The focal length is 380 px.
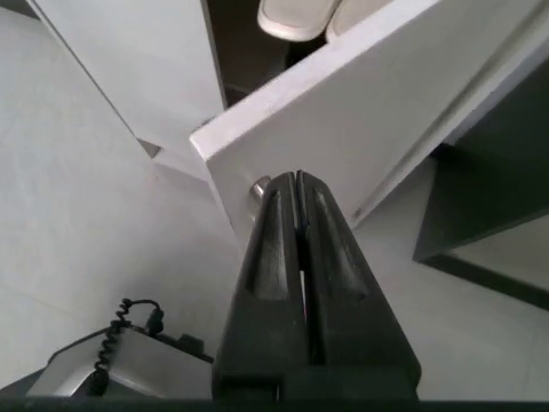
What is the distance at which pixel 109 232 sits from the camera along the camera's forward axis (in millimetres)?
980

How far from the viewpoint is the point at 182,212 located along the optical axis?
0.972m

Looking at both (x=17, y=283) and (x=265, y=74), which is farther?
(x=17, y=283)

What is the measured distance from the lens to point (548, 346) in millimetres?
877

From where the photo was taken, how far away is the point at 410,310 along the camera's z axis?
0.898m

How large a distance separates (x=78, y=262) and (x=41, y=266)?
0.101 m

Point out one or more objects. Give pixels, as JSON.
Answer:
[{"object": "metal handle", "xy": [259, 190]}, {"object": "door", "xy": [386, 103]}]

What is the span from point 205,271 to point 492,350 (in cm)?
71.5

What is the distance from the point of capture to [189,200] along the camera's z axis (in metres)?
0.971

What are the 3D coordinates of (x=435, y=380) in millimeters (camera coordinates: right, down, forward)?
(371, 406, 867)

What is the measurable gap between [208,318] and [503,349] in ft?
2.321

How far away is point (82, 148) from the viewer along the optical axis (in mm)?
1042

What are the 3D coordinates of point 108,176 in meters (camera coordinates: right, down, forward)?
(-0.459, -0.080, 1.014)

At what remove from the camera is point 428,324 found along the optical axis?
89.0 centimetres

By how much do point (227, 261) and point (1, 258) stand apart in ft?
2.016

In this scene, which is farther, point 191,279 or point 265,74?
point 191,279

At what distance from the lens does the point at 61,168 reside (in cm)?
102.6
